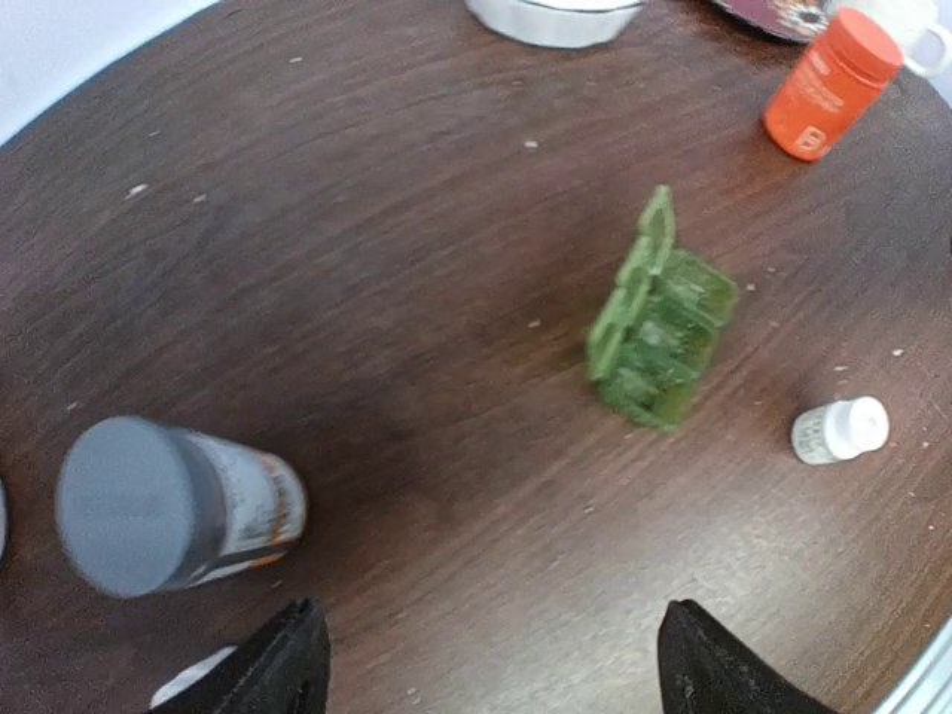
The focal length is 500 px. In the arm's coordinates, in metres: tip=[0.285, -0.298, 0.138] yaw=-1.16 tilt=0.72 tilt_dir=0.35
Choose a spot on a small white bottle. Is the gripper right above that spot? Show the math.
Small white bottle: at (835, 432)
Where the gripper would land: (477, 571)
Error right in the picture ≈ 0.169 m
Error up in the picture ≈ 0.056 m
Picture right, in the arm's axes = (cos(yaw), sin(yaw)) = (cos(-1.16), sin(-1.16)) = (0.399, -0.917)
Picture up, in the arm's axes = (-sin(yaw), cos(yaw)) = (0.917, 0.399)
Move = error right × picture right + error up × picture up = 0.169 × (0.399, -0.917) + 0.056 × (0.917, 0.399) = (0.119, -0.133) m
New position = tip + move = (0.285, -0.298) + (0.119, -0.133) = (0.404, -0.431) m
Length of the move = √(0.119² + (-0.133)²) = 0.178 m
Lined up (within 0.02 m)? 0.178 ≥ 0.02, so no
